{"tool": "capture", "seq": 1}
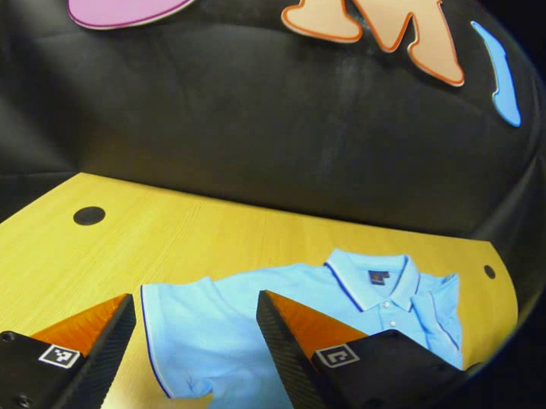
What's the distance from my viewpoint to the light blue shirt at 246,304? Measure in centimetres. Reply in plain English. In camera coordinates, the light blue shirt at 246,304 has a depth of 23.9 cm.
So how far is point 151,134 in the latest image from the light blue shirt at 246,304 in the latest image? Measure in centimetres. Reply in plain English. The distance separating point 151,134 in the latest image and the light blue shirt at 246,304 in the latest image is roughly 30.1 cm.
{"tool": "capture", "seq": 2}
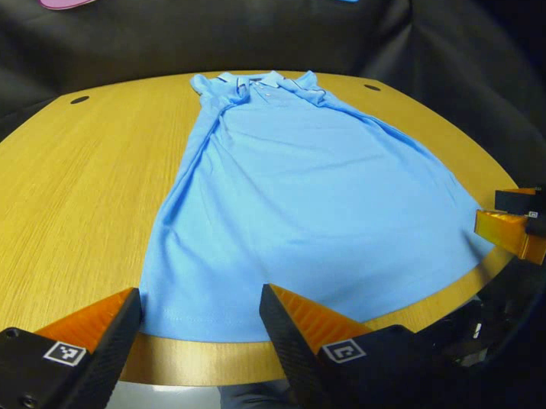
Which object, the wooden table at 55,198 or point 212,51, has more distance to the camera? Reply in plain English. Seen from the camera, of the wooden table at 55,198 and point 212,51 the further one is point 212,51.
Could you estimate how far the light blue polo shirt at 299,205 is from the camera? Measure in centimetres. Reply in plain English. In this image, the depth of the light blue polo shirt at 299,205 is roughly 22.1 cm.
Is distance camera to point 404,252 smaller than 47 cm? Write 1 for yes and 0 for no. 1
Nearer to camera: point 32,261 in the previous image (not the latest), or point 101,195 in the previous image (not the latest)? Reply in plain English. In the comparison between point 32,261 in the previous image (not the latest) and point 101,195 in the previous image (not the latest), the closer to the camera is point 32,261 in the previous image (not the latest).
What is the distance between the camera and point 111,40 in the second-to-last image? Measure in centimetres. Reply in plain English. The distance between the lens and point 111,40 in the second-to-last image is 21.3 cm.
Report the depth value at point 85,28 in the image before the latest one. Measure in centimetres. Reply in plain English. Along the camera's viewing axis, point 85,28 in the image before the latest one is 18.7 cm out.
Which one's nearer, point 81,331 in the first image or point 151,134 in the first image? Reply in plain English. Measured from the camera, the closer of point 81,331 in the first image and point 151,134 in the first image is point 81,331 in the first image.
